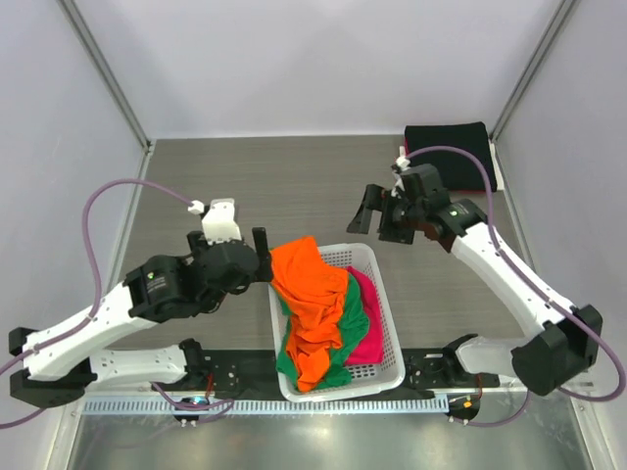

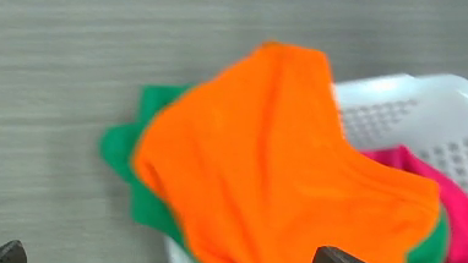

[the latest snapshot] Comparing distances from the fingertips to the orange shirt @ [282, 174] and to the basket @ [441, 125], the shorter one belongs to the orange shirt.
